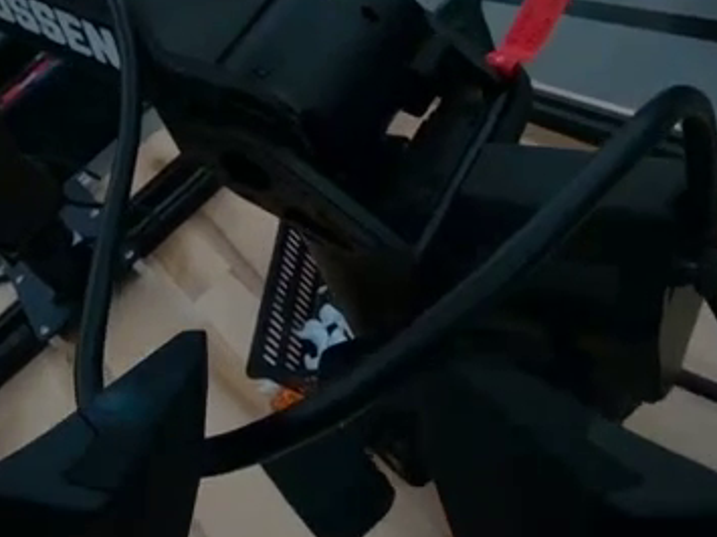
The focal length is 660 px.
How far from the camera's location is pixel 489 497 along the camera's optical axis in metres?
0.085

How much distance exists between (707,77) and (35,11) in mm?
1747

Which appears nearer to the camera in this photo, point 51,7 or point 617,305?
point 617,305

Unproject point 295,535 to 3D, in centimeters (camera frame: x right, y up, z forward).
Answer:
(-3.9, -16.2, 40.6)

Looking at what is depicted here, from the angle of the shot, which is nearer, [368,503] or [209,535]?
[368,503]

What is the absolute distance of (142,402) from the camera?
0.074 meters

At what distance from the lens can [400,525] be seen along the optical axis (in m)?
0.388

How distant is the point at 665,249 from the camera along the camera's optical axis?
0.171m

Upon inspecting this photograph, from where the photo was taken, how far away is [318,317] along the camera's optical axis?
1.524 feet

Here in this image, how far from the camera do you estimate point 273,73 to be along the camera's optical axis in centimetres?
17.8

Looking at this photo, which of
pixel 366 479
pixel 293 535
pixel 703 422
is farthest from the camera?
pixel 293 535

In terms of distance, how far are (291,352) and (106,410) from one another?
39.1 centimetres

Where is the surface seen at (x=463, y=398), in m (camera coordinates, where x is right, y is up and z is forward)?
(0.013, -0.017, 0.091)

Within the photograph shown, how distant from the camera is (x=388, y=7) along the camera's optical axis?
0.643 feet

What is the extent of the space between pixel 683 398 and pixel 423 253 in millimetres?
255

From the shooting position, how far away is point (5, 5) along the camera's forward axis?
22.0 cm

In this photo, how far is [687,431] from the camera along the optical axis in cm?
36.9

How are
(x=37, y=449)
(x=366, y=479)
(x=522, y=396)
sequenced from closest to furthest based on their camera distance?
(x=37, y=449), (x=522, y=396), (x=366, y=479)

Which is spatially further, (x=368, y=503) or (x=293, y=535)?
(x=293, y=535)

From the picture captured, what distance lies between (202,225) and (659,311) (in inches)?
20.02

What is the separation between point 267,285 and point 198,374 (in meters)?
0.399

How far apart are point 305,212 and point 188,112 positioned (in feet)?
0.153

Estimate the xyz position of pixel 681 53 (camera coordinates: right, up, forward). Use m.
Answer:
(0.782, 0.532, 1.731)
